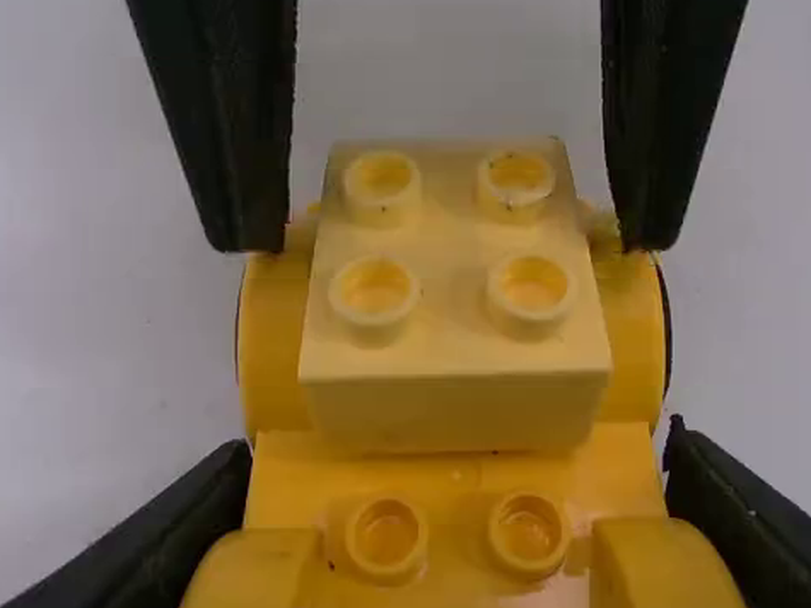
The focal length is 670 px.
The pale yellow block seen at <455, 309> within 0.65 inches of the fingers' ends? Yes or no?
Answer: no
